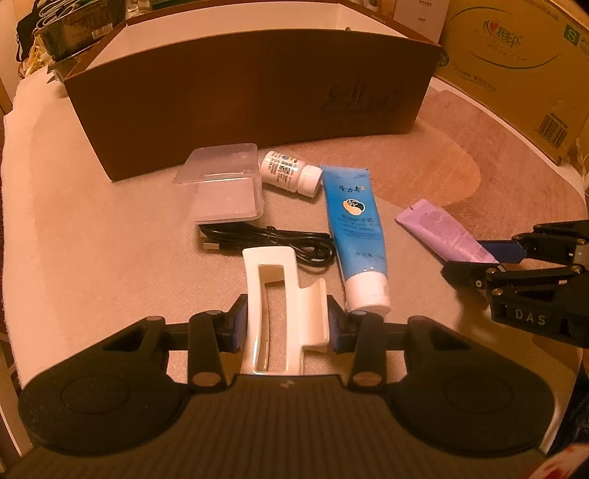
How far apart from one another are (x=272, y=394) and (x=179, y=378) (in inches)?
4.55

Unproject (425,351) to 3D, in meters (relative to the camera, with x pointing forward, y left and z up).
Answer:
(0.068, -0.040, -0.034)

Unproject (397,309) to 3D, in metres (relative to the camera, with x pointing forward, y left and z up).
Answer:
(0.175, -0.077, -0.053)

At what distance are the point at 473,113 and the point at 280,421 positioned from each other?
49.5 centimetres

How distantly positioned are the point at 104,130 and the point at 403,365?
0.282 metres

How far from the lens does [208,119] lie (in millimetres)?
209

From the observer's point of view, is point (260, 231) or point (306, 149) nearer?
point (260, 231)

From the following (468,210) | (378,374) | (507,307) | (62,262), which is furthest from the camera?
(468,210)

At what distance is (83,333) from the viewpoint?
150 millimetres

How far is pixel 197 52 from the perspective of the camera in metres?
0.158

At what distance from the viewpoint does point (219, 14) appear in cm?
29.9

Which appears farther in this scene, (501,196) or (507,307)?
(501,196)

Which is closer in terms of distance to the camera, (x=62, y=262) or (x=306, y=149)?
(x=62, y=262)

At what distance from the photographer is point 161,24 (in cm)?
28.2

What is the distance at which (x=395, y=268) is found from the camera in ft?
0.630

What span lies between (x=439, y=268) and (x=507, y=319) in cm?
8.6

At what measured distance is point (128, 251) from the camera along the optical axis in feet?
0.623

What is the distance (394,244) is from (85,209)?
0.278 m

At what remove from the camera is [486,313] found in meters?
0.172

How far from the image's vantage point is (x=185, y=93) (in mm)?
182

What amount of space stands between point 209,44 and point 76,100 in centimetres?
11.2

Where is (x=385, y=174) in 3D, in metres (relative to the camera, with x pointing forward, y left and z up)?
(0.245, -0.094, 0.056)

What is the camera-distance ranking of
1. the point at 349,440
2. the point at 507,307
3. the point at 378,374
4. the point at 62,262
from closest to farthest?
the point at 349,440
the point at 378,374
the point at 507,307
the point at 62,262
